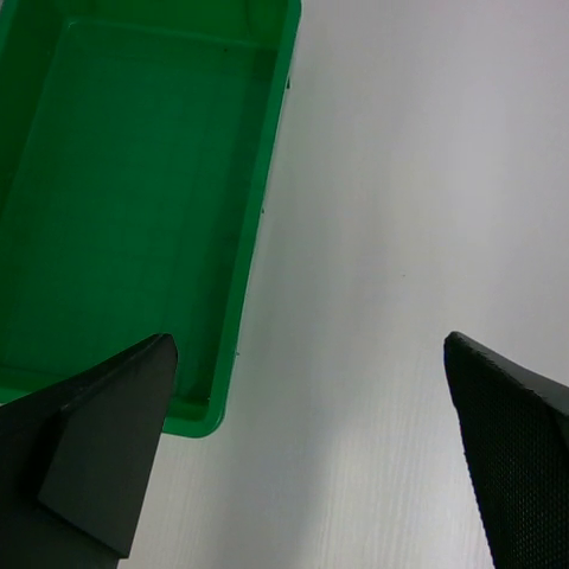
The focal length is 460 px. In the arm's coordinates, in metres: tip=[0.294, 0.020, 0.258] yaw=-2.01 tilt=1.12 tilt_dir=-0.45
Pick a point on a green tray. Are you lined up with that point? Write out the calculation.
Green tray: pixel (95, 219)
Where the gripper would land if it went straight down: (301, 381)
Error right in the image: about -0.182 m
Error up in the image: about 0.139 m
Image right, in the arm's axes = (cos(yaw), sin(yaw)) = (cos(-2.01), sin(-2.01)) = (-0.425, -0.905)
Image up, in the arm's axes = (-sin(yaw), cos(yaw)) = (0.905, -0.425)
Move = error right * image right + error up * image up = -0.182 * (-0.425, -0.905) + 0.139 * (0.905, -0.425) = (0.203, 0.106) m
Goal = tip + move = (0.294, 0.020) + (0.203, 0.106) = (0.497, 0.126) m
Length of the move = sqrt(0.203^2 + 0.106^2) = 0.229 m
Lined up (within 0.02 m)? 0.229 >= 0.02, so no
